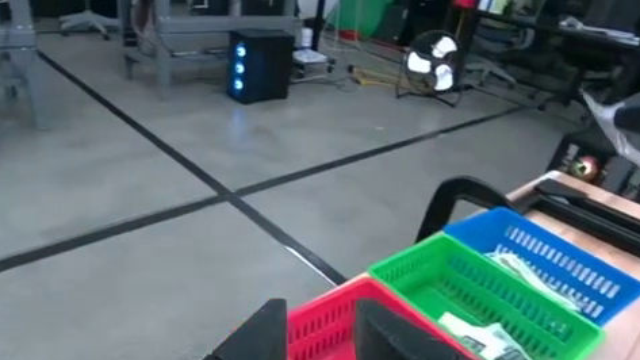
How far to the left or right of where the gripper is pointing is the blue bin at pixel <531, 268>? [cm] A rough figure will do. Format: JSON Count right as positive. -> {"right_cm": 25}
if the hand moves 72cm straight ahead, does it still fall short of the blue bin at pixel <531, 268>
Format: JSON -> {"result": false}
